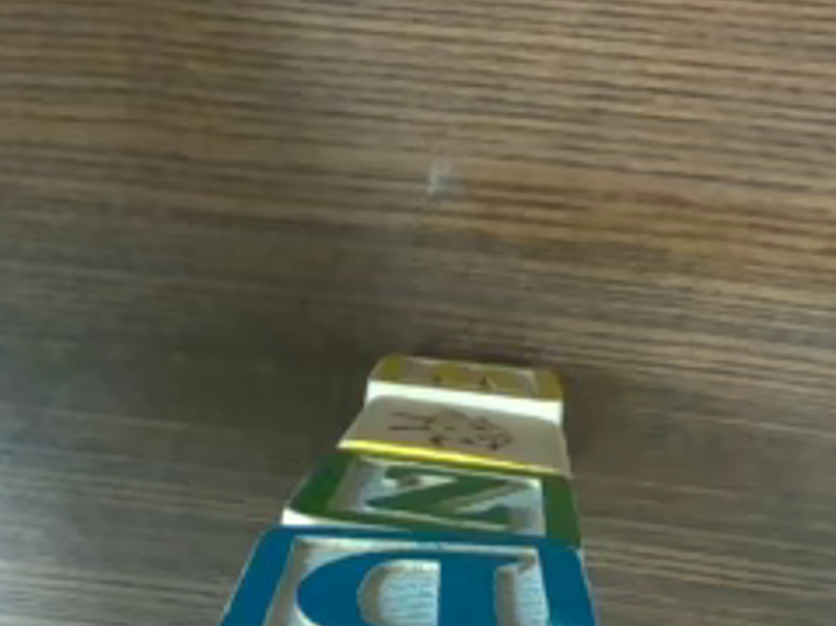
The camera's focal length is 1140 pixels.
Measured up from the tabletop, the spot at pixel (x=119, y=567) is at 0.0 centimeters.
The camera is 22.8 centimeters above the tabletop.
